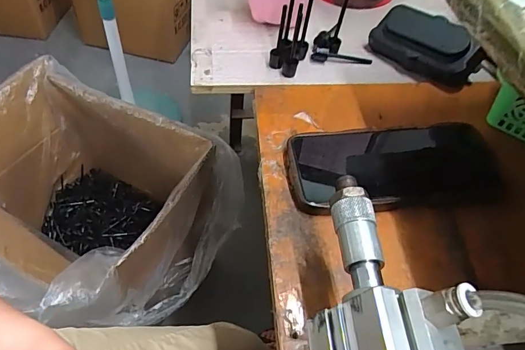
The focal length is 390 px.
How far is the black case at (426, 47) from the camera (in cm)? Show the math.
Edges: (379, 22), (477, 72)
Real size ≈ 11.1 cm
Size in pixels = √((477 - 379)² + (72 - 22)²) = 110 px
Distance = focal length · real size / size in pixels = 390 · 11.1 / 110 = 39.4 cm
